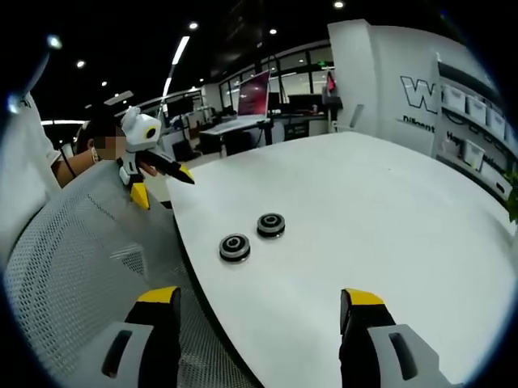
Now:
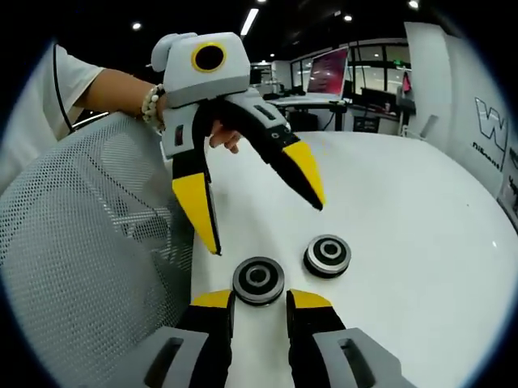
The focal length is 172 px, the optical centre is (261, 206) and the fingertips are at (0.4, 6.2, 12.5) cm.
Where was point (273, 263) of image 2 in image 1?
[240, 234]
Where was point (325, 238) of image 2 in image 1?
[266, 215]
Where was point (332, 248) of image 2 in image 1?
[271, 219]
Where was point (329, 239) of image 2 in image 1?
[269, 215]
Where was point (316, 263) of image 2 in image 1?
[264, 228]
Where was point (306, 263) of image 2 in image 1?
[258, 231]
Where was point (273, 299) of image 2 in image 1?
[245, 252]
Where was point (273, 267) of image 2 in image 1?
[242, 237]
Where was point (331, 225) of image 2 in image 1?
[269, 209]
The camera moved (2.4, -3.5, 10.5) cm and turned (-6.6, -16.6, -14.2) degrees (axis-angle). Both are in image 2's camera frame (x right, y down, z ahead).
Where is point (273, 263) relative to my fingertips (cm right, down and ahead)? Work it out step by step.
Match in image 1: (240, 234)
Lens distortion: small
With the camera's turn undone = (240, 234) rotated by (6.6, 16.6, 14.2) degrees = (286, 214)
Parallax in y = 214 - 263 = -49 px
Pixels from centre = 214 - 206 = 8 px
Depth = (focal length * move down - pixels from centre * move ahead) / parallax = (172 * (-3.5) - 8 * 10.5) / (-49) = (-602 - 84) / (-49) = -686 / (-49) = 14.0 cm
Right of the camera ≈ 1.1 cm
Down from the camera ≈ 4.9 cm
From the fingertips = (right, down, depth) - fingertips = (1.1, 4.9, 14.0) - (0.4, 6.2, 12.5) = (0.7, -1.3, 1.5) cm
If I closed now, would that point be between the fingertips? maybe
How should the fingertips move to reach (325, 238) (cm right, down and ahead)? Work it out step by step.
Match in image 1: (266, 215)
Lens distortion: small
With the camera's turn undone = (266, 215) rotated by (6.6, 16.6, 14.2) degrees = (317, 203)
Parallax in y = 203 - 238 = -35 px
Pixels from centre = 203 - 206 = -3 px
Depth = (focal length * move down - pixels from centre * move ahead) / parallax = (172 * (-3.5) - (-3) * 10.5) / (-35) = (-602 - (-31.5)) / (-35) = -570.5 / (-35) = 16.3 cm
Right of the camera ≈ 6.5 cm
Down from the camera ≈ 3.2 cm
From the fingertips = (right, down, depth) - fingertips = (6.5, 3.2, 16.3) - (0.4, 6.2, 12.5) = (6.1, -3.0, 3.8) cm
If I closed now, would that point be between the fingertips? no
